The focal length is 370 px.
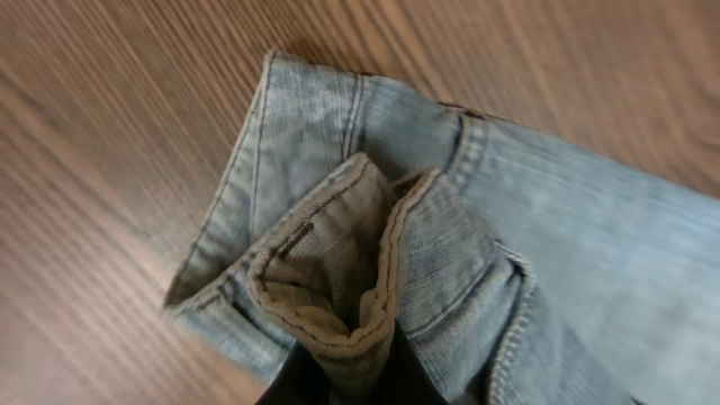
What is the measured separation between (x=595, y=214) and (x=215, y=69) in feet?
0.659

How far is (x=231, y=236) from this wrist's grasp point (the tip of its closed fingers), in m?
0.101

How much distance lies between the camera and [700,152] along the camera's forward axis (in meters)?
0.189

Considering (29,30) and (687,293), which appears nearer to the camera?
(29,30)

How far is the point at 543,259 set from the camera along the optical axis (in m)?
0.191

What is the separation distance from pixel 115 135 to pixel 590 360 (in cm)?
27.9

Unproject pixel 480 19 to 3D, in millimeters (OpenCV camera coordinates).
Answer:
(56, -86, 169)

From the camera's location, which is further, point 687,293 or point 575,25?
point 687,293

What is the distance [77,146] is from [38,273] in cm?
6.9

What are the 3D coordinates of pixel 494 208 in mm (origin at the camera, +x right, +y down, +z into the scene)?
(66, 2, 183)

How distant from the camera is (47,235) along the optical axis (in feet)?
0.585

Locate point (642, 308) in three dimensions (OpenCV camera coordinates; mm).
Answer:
(157, 59, 202)

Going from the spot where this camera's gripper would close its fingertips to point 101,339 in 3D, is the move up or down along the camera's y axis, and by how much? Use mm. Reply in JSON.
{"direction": "down", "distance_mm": 38}

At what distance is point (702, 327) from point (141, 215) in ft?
1.016

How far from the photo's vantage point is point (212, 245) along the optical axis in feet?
0.571

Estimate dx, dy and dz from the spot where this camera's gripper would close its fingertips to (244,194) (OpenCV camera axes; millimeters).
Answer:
(-54, -38, 76)

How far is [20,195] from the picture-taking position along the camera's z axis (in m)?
0.174

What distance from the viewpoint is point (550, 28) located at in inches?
6.77

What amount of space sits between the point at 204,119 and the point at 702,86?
0.809ft

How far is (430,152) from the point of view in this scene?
0.568 ft

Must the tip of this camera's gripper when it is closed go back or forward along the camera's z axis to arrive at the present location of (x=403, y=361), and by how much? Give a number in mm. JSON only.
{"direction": "back", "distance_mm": 27}

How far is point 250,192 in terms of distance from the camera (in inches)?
6.73

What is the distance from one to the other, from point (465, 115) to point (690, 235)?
0.462 ft

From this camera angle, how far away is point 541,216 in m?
0.185

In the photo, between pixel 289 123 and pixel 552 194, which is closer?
pixel 289 123
